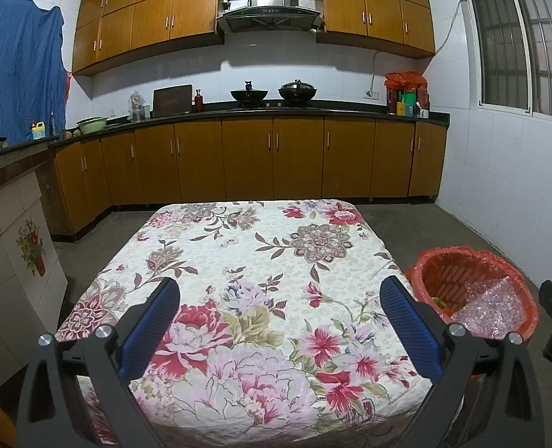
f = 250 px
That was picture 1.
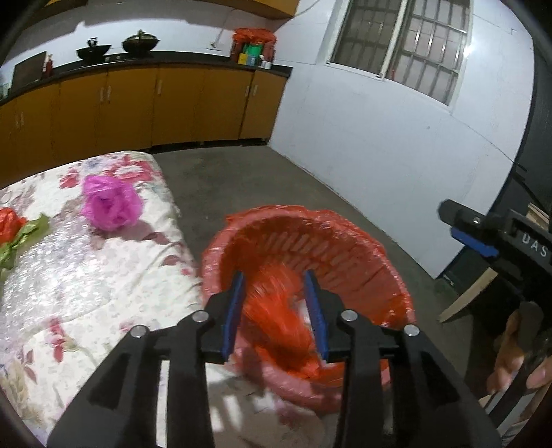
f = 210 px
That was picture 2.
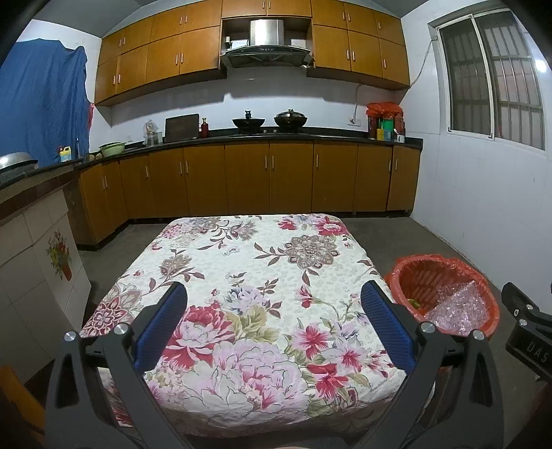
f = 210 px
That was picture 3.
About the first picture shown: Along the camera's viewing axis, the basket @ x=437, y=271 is 1.4 ft out.
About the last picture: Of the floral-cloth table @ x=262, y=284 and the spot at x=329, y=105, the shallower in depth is the floral-cloth table @ x=262, y=284.
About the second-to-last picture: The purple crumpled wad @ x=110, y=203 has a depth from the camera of 0.6 ft.
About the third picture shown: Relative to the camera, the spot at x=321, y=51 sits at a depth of 4.9 ft.
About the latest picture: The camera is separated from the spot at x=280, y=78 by 6.3 ft.
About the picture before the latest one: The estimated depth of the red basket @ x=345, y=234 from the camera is 1.1 ft.
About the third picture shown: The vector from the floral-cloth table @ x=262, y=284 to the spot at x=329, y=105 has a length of 7.5 ft.
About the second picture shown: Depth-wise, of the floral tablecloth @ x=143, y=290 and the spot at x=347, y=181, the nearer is the floral tablecloth @ x=143, y=290.
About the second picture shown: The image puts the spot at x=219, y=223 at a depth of 3.4 ft.
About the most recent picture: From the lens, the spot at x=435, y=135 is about 4.7 ft away.
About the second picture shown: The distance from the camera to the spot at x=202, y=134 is 5.2 ft.
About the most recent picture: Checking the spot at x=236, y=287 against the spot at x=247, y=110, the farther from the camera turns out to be the spot at x=247, y=110.
